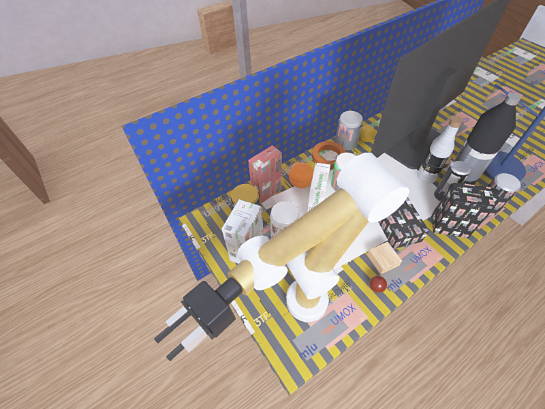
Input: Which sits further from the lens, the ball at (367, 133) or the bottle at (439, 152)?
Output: The ball
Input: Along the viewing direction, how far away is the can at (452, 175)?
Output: 92.3 centimetres
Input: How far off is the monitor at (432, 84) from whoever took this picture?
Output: 94.6 centimetres
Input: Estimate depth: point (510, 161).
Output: 108.8 centimetres
